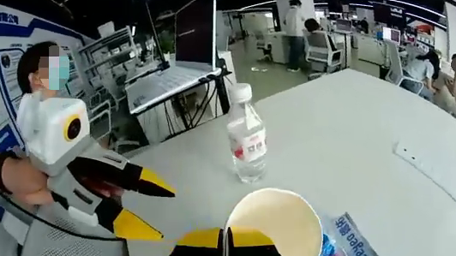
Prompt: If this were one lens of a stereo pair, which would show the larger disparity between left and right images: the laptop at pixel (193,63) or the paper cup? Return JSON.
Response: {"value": "the paper cup"}

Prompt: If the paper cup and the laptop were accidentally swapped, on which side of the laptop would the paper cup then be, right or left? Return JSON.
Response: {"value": "left"}

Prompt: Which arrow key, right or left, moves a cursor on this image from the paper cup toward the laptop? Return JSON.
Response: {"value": "left"}

